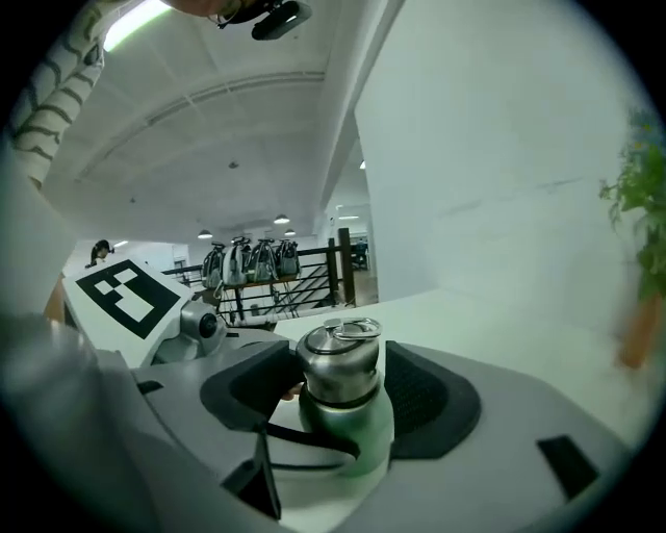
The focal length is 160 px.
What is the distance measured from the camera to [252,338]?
0.406 feet

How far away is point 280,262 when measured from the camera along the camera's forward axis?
1848 mm

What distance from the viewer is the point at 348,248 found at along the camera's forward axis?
2341mm

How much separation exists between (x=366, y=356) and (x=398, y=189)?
0.850 m

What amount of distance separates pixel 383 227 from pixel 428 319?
0.718 meters

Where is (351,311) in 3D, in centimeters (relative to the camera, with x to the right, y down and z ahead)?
(5.4, 14.4, 48.0)

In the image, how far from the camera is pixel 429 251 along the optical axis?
0.588 meters

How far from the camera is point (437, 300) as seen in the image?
450mm

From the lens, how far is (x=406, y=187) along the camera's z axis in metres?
0.662

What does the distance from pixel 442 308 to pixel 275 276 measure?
1485mm

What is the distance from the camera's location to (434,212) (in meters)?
0.525

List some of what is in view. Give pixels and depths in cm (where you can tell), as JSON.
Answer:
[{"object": "railing", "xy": [333, 270]}, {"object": "steel lid", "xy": [341, 364], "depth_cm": 7.4}]

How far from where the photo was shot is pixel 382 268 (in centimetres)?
105.0

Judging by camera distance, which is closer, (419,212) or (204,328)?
(204,328)

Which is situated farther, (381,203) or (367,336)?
(381,203)

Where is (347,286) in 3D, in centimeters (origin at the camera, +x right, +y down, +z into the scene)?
(20.3, 32.1, 241.1)

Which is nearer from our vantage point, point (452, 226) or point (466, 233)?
point (466, 233)

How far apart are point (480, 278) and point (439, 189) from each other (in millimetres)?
336
